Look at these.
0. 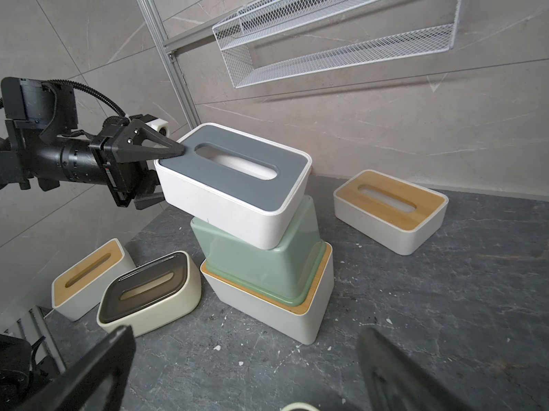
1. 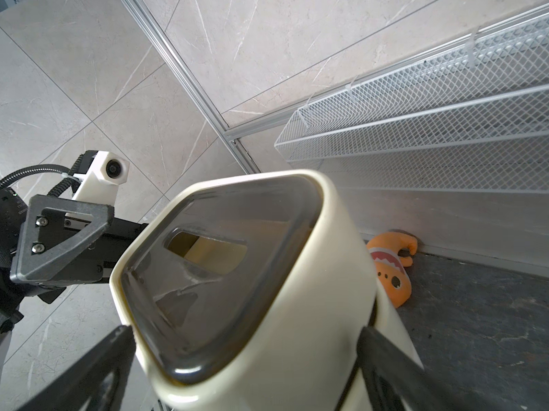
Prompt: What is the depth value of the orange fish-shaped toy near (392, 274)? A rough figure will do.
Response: It's about 52 cm away.

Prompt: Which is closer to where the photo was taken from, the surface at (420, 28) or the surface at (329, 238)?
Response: The nearer one is the surface at (329, 238).

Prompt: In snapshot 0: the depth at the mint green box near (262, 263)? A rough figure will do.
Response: About 30 cm.

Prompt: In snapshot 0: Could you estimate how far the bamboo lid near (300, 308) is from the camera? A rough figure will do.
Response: 33 cm from the camera.

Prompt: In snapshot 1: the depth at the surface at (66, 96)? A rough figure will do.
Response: It's about 50 cm away.

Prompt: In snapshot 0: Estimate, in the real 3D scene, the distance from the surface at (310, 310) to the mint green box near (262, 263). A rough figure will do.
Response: I get 10 cm.

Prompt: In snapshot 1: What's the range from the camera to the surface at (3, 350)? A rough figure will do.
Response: Roughly 23 cm.

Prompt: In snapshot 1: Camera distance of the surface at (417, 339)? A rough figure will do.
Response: It's about 49 cm away.

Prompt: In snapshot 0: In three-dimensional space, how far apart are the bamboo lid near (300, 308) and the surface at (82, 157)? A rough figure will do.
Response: Looks like 33 cm.

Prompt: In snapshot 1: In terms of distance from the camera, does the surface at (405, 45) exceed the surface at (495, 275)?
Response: no

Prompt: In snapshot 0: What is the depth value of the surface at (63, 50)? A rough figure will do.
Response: The depth is 54 cm.

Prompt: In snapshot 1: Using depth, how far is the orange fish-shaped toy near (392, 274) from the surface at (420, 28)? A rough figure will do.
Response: It comes to 41 cm.

